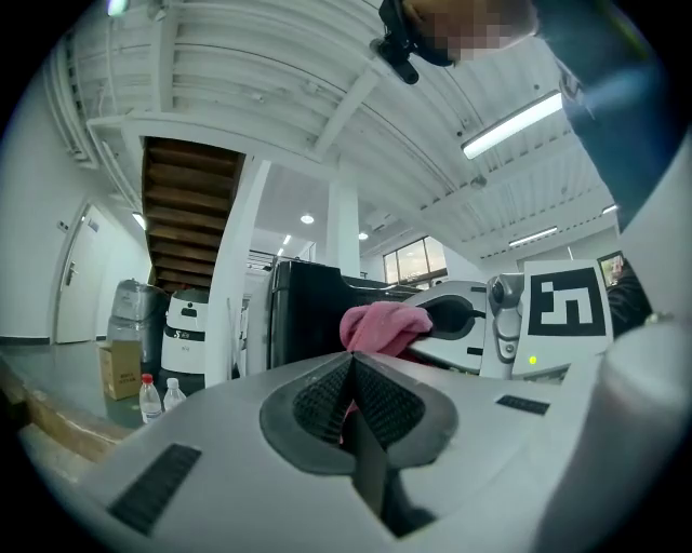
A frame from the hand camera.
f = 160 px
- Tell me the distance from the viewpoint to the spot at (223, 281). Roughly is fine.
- around 3 feet
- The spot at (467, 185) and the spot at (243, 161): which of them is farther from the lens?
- the spot at (467, 185)
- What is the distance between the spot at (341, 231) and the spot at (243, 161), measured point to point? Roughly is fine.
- around 5 feet
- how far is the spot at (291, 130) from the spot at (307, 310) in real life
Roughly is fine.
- around 7 feet
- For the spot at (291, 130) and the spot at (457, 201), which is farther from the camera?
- the spot at (457, 201)
